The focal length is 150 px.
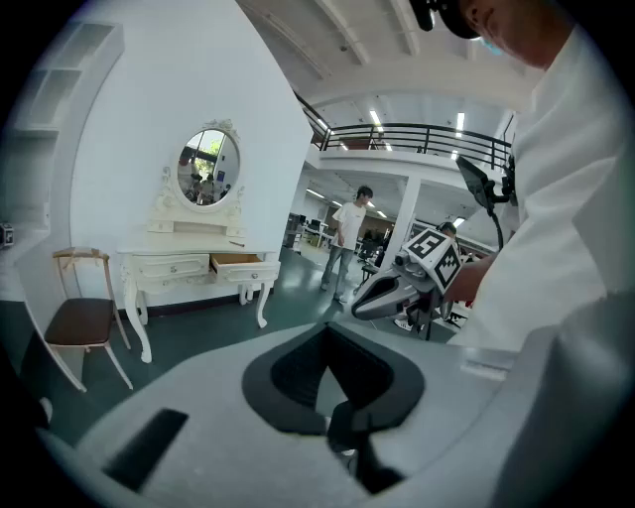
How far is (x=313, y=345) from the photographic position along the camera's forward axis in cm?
8.9

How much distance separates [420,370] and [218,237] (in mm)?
1375

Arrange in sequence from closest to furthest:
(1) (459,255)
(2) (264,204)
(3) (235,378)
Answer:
1. (3) (235,378)
2. (1) (459,255)
3. (2) (264,204)

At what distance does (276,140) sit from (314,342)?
2029 millimetres

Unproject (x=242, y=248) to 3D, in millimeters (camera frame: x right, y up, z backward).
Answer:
(-615, 35, -1084)

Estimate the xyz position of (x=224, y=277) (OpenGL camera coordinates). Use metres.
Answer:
(-0.587, -0.147, -0.808)

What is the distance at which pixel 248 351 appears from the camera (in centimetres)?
6.4

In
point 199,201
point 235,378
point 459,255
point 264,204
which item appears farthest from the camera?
point 264,204

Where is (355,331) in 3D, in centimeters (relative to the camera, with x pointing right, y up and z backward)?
(2.3, -5.4, -9.3)

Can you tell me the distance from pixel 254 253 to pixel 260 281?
0.784ft

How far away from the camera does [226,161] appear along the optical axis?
109.4cm

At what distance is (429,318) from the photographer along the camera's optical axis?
0.717ft

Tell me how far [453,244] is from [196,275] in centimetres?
118.9

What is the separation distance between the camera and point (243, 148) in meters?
1.198

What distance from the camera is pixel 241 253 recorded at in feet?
3.411

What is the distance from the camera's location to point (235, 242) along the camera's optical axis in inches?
44.65

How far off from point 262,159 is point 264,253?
106.5 cm

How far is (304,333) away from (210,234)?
4.409 feet

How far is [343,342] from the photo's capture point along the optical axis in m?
0.089

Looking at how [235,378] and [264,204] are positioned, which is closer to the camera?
[235,378]

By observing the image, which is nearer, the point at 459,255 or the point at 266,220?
the point at 459,255

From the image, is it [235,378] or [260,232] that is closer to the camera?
[235,378]

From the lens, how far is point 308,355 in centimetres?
8.3
